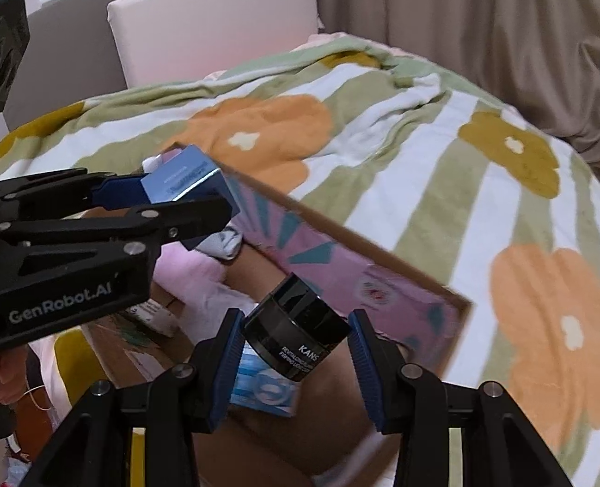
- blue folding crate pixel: Not in frame
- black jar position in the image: (299, 330)
